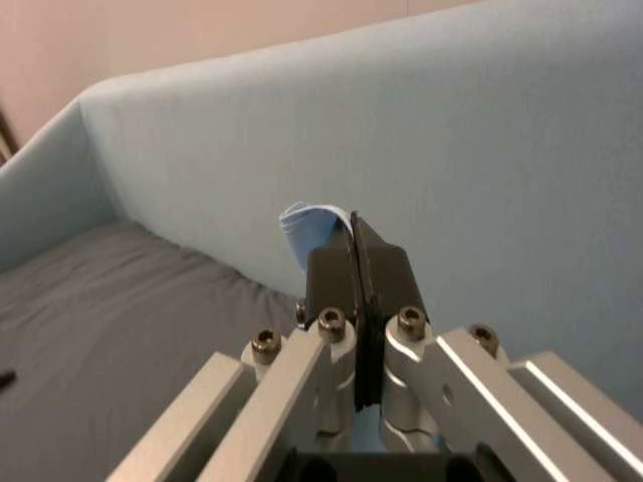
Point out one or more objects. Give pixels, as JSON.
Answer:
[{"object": "shirt", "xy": [306, 222]}]

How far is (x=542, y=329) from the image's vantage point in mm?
420
